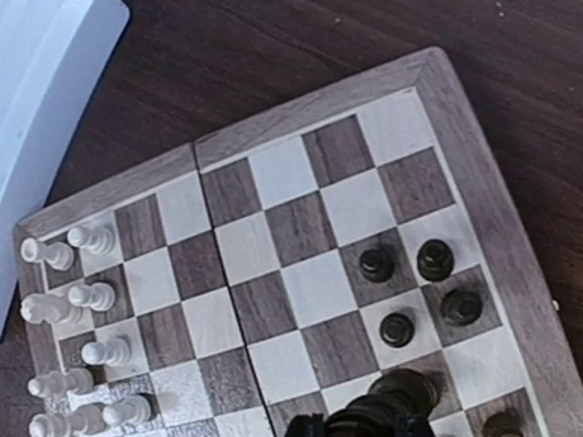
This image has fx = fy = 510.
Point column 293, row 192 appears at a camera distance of 0.254 m.
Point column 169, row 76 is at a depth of 0.319 m.
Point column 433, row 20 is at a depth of 0.276 m.
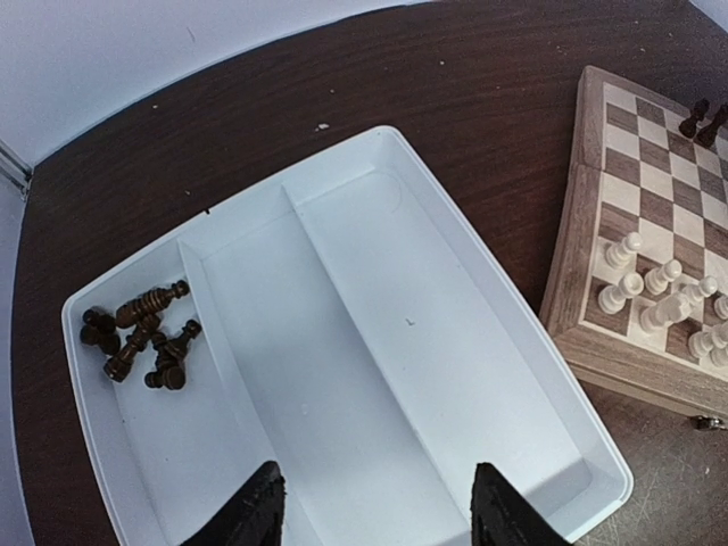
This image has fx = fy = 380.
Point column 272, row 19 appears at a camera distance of 0.371 m.
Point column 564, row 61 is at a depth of 0.323 m.
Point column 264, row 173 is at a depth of 0.289 m.
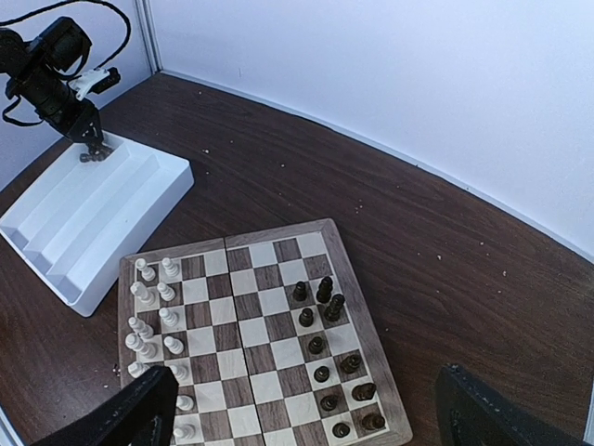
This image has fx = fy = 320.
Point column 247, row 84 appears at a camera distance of 0.642 m.
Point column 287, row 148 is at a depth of 0.533 m.
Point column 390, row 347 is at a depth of 0.337 m.
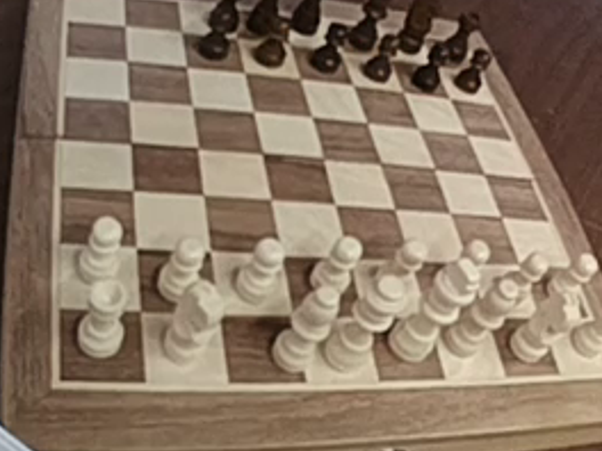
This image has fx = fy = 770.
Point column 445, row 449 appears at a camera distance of 0.303 m.
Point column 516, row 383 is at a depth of 0.318 m.
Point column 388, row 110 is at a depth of 0.408 m.
